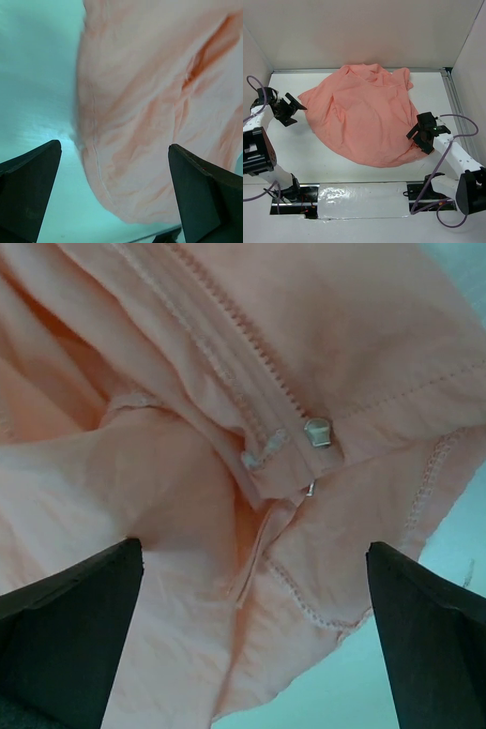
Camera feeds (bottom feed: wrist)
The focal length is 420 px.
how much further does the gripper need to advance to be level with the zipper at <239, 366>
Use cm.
3.9
